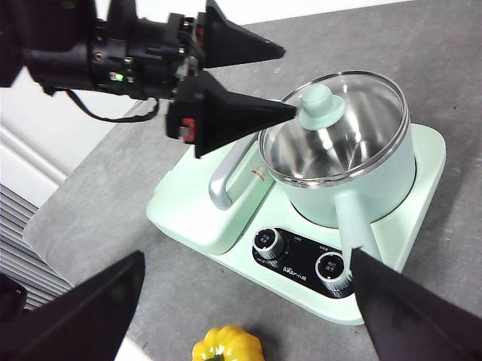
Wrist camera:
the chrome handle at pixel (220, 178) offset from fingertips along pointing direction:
286 mm
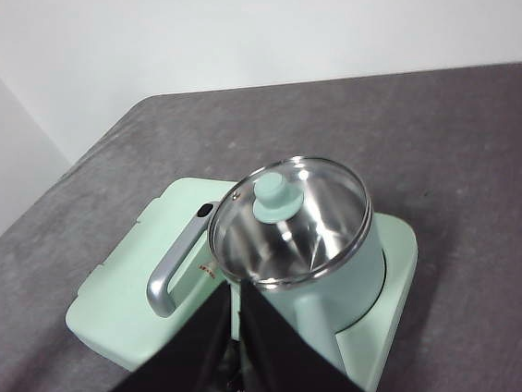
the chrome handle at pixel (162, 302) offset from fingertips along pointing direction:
253 mm
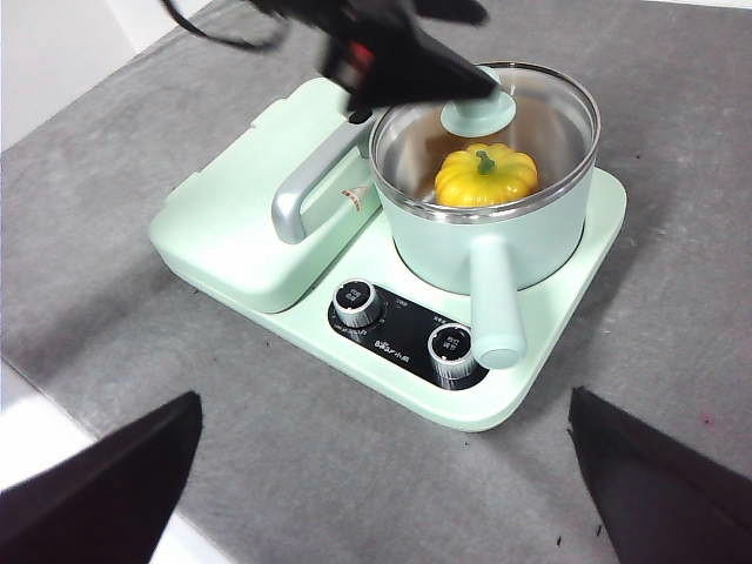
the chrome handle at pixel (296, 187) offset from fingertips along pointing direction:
300 mm
